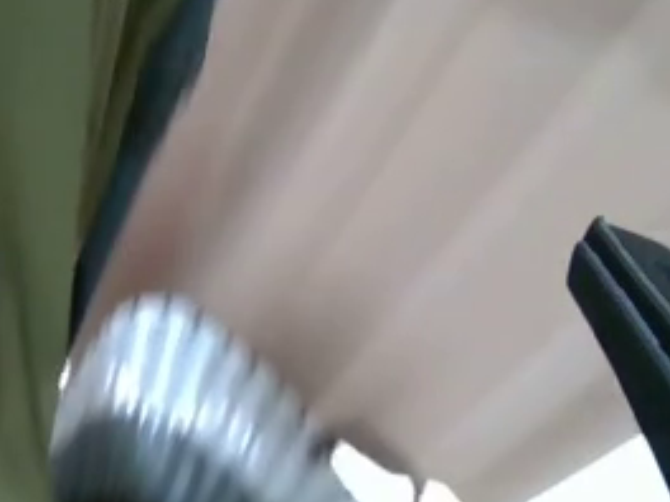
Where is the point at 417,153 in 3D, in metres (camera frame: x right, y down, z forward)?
(0.085, -0.102, 0.905)

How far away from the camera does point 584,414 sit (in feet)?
3.76

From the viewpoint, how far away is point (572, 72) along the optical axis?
2.680 ft

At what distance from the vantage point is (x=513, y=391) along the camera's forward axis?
3.746 feet

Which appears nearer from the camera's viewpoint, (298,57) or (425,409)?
(298,57)

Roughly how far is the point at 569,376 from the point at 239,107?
0.55 meters

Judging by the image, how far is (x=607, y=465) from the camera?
1.15 metres

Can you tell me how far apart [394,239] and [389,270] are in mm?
49

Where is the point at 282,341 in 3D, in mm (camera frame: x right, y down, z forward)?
(-74, 127, 1151)

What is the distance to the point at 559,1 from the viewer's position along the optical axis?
780mm

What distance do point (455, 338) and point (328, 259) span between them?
19.7cm

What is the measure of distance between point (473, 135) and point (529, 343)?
0.32 m

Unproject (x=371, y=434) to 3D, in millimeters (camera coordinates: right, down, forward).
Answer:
(54, 282, 1273)

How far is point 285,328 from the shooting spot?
112.7 centimetres

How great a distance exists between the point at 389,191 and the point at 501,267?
163mm

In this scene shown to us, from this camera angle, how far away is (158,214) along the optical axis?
101.1cm

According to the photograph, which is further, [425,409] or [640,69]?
[425,409]

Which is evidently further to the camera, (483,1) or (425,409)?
(425,409)

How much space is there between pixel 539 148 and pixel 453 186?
9.9cm

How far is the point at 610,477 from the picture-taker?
3.719ft

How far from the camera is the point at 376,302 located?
3.502ft
